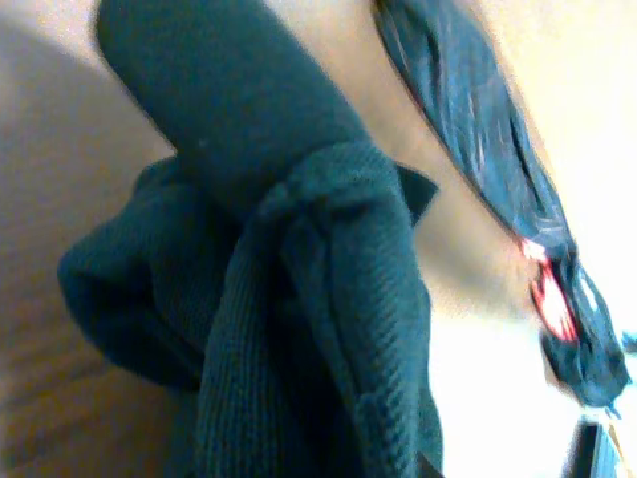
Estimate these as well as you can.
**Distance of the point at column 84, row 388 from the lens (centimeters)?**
Roughly 18.3 cm.

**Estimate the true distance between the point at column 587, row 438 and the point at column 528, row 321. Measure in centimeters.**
Roughly 18.3 cm.

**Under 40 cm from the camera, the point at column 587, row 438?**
No.

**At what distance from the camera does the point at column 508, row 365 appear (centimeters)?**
Roughly 45.5 cm.

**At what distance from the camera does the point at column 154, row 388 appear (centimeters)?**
Roughly 20.3 cm.

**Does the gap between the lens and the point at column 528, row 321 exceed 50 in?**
No.

